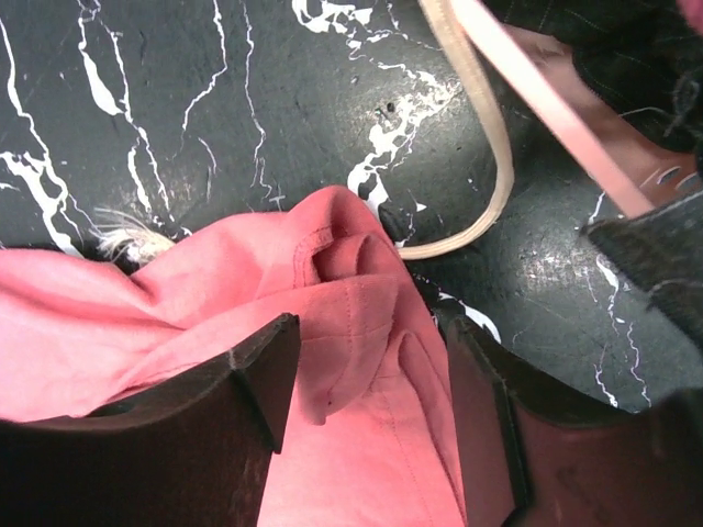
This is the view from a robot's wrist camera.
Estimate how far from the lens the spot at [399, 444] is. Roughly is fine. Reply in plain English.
It's about 21cm away.
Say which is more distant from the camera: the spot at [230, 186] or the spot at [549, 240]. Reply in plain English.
The more distant is the spot at [230, 186].
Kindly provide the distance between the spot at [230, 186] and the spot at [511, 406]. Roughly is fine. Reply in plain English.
About 17cm.
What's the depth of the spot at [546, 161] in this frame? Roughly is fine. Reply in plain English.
It's roughly 17cm from the lens.
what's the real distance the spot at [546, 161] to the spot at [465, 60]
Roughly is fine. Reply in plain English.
That's roughly 9cm.
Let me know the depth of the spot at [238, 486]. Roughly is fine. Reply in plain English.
It's about 9cm away.
